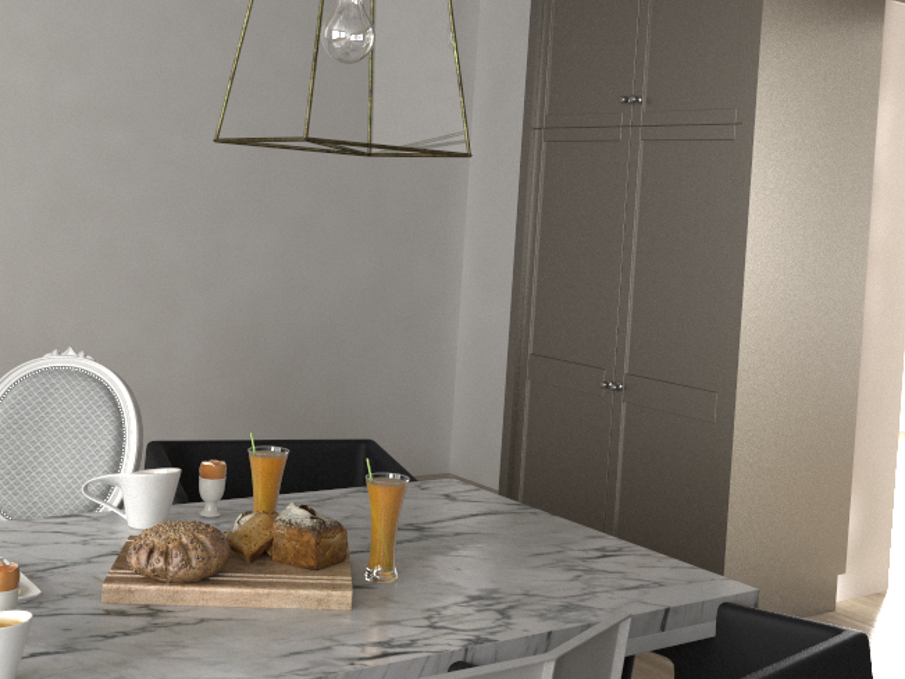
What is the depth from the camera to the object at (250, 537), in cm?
195.2
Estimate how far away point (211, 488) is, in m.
2.27
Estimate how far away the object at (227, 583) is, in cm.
192.7
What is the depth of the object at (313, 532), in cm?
195.3
